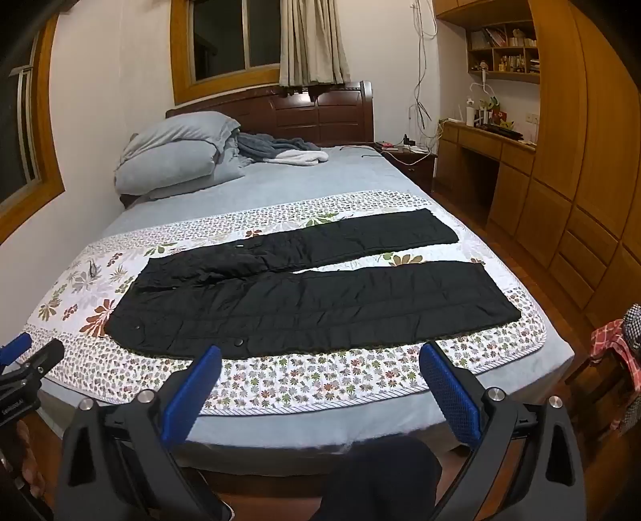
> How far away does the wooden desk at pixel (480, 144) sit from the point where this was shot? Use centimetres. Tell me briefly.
The distance between the lens and the wooden desk at pixel (480, 144) is 144.5 cm.
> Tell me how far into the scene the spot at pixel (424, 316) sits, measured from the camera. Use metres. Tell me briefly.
The z-distance from the camera to the spot at pixel (424, 316) is 0.416 m.
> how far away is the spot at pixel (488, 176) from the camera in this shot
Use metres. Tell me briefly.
Looking through the camera, the spot at pixel (488, 176) is about 1.843 m away.
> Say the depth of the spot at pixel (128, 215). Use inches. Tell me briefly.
From the lens, the spot at pixel (128, 215) is about 43.0 in away.
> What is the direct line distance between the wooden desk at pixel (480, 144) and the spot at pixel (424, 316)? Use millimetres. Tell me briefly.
Straight-line distance, the wooden desk at pixel (480, 144) to the spot at pixel (424, 316): 1862 mm.
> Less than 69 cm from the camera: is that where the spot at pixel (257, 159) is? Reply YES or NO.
NO
